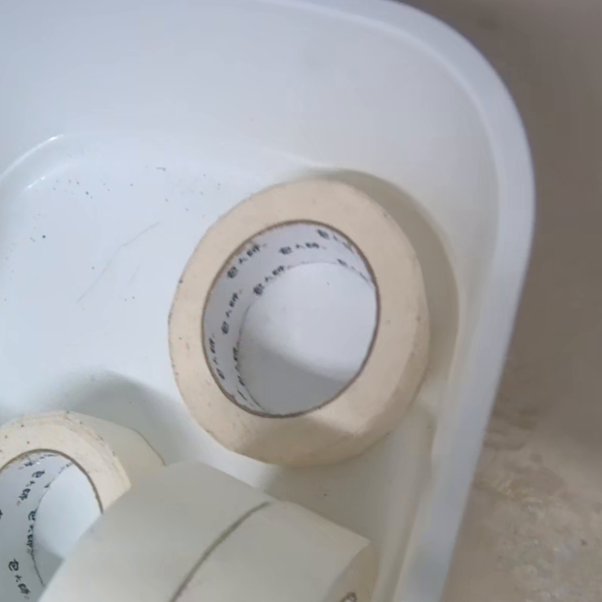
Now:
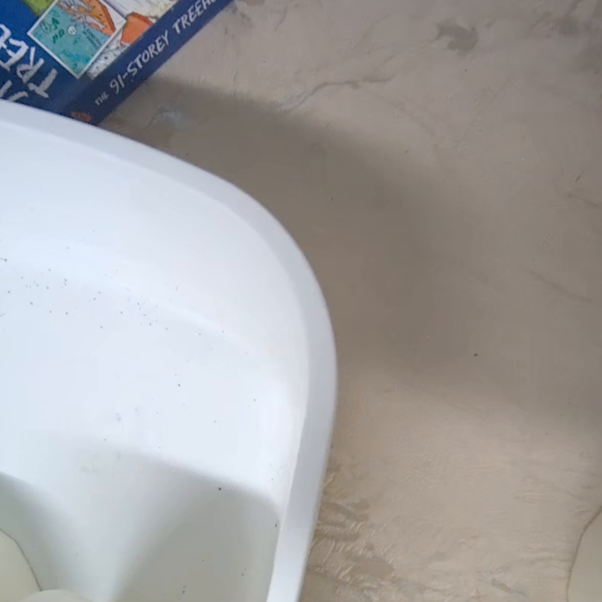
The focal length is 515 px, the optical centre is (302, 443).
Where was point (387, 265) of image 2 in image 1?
[570, 142]
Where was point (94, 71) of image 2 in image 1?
out of view
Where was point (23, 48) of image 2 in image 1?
out of view
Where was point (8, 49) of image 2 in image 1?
out of view
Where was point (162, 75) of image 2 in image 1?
out of view
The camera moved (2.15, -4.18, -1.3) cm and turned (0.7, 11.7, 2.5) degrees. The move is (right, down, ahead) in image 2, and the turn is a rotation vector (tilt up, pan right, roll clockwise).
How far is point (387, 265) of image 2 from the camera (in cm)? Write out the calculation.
Same point in image 1: (570, 142)
Lens distortion: small, but non-square pixels can throw off triangulation
Depth ~ 26.7 cm
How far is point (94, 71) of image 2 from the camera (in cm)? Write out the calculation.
Same point in image 1: out of view, so can't triangulate
Depth ~ 26.9 cm
